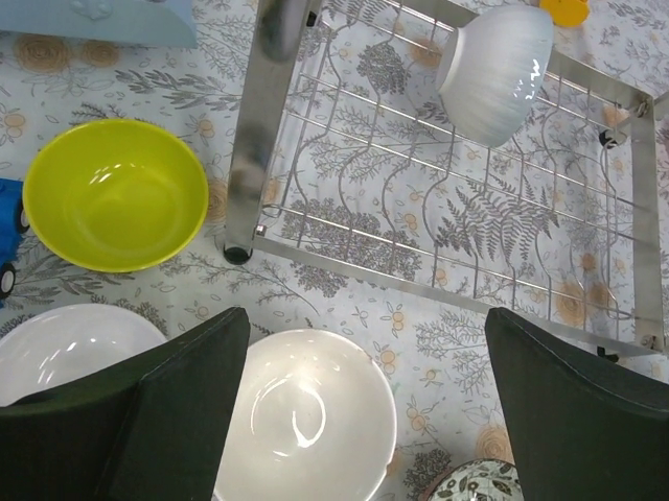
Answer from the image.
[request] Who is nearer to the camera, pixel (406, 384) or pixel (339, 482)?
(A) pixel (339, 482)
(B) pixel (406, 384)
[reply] (A)
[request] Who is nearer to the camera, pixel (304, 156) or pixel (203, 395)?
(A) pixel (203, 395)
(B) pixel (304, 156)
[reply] (A)
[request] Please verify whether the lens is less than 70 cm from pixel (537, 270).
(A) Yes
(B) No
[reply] (A)
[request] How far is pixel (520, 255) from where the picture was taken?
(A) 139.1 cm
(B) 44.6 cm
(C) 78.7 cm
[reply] (B)
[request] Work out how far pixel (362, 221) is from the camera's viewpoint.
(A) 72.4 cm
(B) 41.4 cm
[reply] (B)
